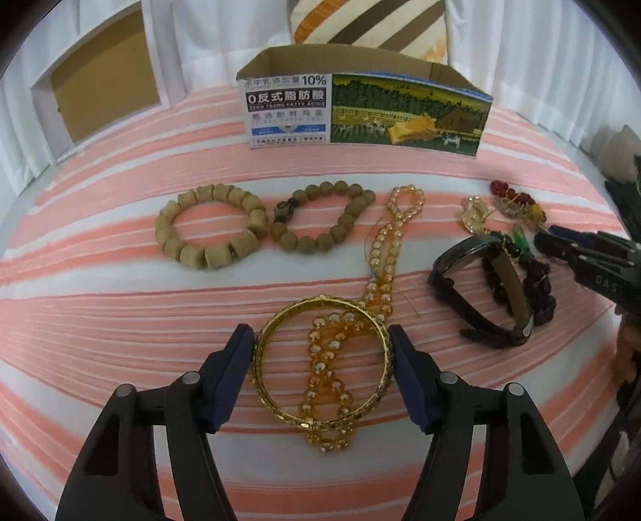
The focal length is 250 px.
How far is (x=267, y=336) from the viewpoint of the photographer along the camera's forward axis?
0.118 meters

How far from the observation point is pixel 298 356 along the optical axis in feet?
0.383

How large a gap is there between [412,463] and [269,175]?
0.228 metres

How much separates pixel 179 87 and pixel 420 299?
0.643 metres

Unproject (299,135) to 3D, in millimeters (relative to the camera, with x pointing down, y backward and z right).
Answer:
(-133, -230, -19)

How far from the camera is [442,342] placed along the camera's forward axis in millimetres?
118

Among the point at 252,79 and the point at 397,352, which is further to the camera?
the point at 252,79

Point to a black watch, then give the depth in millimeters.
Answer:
(477, 297), 134 millimeters

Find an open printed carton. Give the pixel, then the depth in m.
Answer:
(365, 108), 0.204 m

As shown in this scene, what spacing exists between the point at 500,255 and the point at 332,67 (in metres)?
0.372

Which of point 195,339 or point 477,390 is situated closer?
point 477,390

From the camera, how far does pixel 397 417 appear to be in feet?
0.316

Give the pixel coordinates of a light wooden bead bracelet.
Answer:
(210, 227)

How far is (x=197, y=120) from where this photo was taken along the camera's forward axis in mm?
314

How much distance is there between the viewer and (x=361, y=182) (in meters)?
0.199

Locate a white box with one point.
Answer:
(92, 92)

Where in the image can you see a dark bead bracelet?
(537, 281)

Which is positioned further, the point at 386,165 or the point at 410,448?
the point at 386,165

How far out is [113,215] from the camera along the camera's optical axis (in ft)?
0.607

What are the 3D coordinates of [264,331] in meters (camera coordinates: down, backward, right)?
(0.033, -0.118, -0.027)

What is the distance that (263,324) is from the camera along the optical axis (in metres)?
0.127

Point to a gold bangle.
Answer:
[265, 357]
